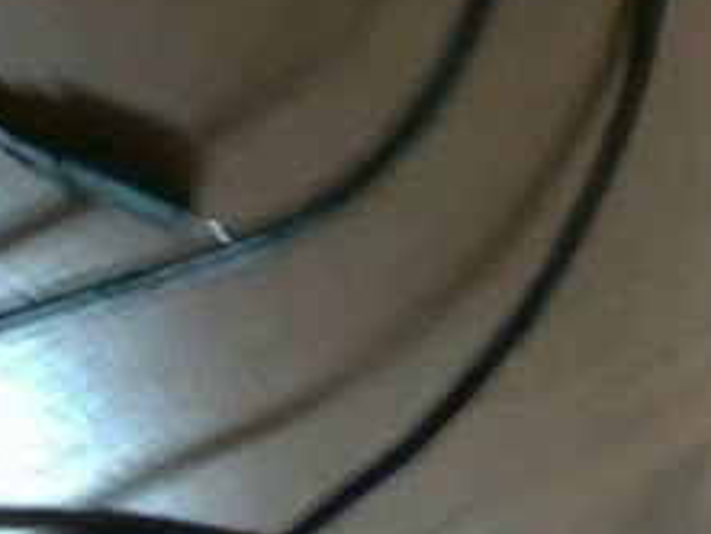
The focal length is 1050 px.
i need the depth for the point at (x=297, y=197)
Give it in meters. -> Roughly 0.176 m
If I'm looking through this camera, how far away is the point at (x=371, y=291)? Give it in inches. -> Roughly 7.5 in
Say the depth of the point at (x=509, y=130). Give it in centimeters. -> Roughly 19.0 cm
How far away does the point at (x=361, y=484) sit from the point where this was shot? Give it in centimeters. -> Roughly 21.0 cm
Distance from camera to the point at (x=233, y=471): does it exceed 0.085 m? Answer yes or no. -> Yes
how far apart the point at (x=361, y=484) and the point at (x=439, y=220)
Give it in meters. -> Roughly 0.056 m
